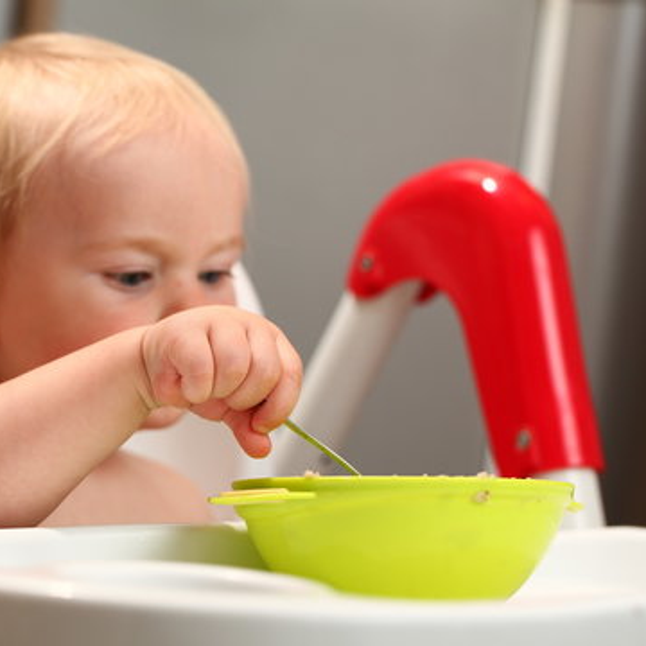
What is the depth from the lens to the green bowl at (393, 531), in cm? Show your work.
Edge pixels: (211, 503), (577, 503)
Real size parallel to the image plane ≈ 14.7 cm
Apparent size = 577 − 211 = 366 px
Focal length ≈ 2810 px
Distance from the camera = focal length × real size ÷ apparent size = 2810 × 14.7 ÷ 366 = 112.9 cm
